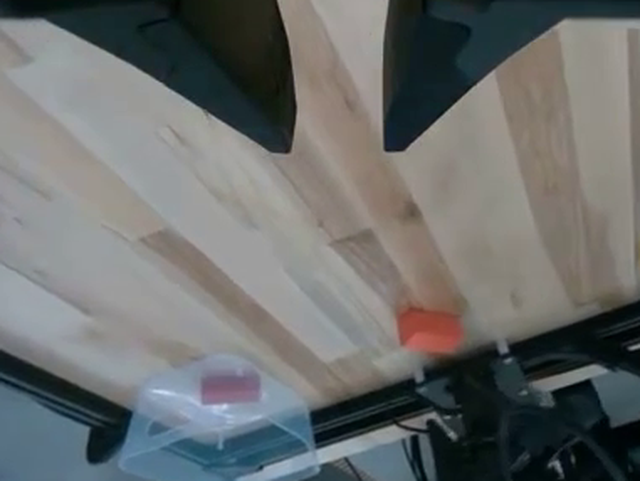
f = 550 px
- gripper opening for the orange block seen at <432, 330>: 0.043 metres.
